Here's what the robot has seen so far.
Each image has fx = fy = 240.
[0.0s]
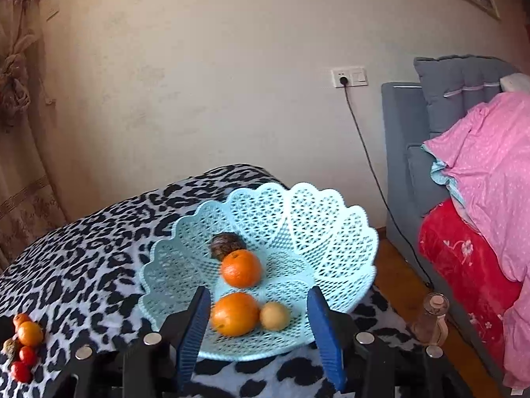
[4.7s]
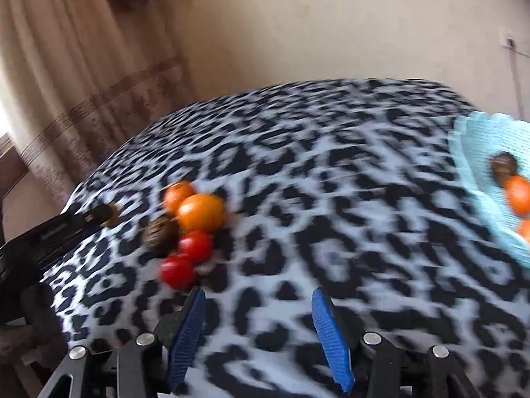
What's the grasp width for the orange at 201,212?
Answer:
about 1.9 inches
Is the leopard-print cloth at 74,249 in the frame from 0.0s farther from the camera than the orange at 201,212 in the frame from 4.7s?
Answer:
yes
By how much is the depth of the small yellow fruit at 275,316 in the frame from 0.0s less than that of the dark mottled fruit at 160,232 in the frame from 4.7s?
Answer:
1.5 inches
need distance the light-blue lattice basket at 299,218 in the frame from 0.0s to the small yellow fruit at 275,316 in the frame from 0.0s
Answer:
about 5.2 inches
